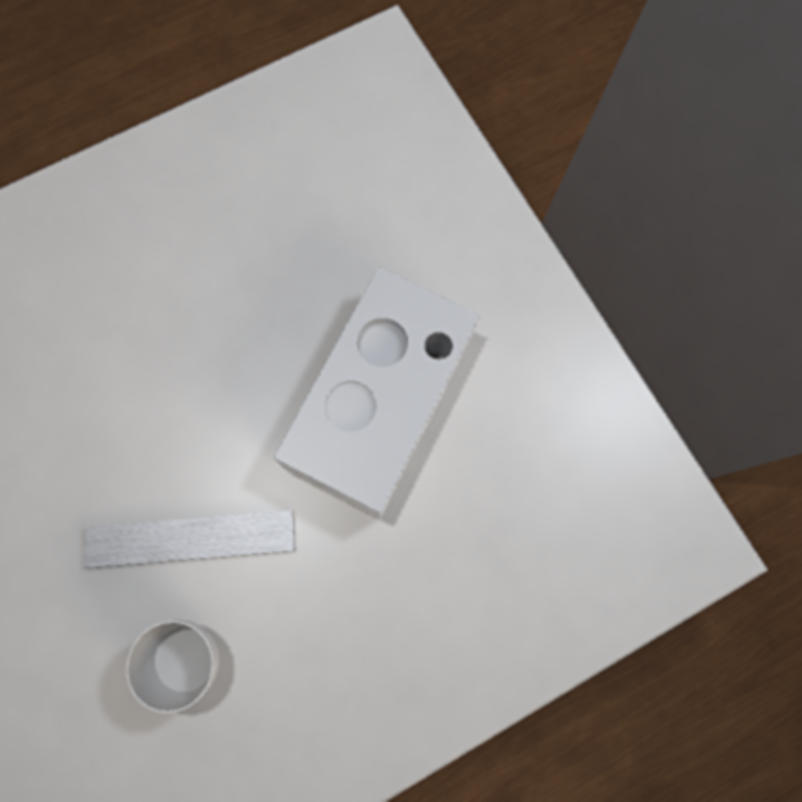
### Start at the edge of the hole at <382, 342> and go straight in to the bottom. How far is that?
1.0 centimetres

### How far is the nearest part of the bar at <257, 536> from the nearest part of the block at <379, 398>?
2.3 centimetres

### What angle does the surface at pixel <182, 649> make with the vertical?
90 deg

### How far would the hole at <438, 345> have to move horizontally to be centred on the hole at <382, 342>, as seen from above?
3.7 centimetres

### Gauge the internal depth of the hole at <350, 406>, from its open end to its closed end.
0.4 centimetres

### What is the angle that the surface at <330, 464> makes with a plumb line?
90 deg

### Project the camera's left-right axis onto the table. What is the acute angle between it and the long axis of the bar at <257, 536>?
5 deg

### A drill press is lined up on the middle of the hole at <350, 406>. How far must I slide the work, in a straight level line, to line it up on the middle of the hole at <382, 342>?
4.8 centimetres

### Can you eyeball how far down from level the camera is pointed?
77 deg

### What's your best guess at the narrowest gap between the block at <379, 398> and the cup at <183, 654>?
11.2 centimetres

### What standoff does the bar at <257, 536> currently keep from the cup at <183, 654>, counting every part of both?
4.1 centimetres

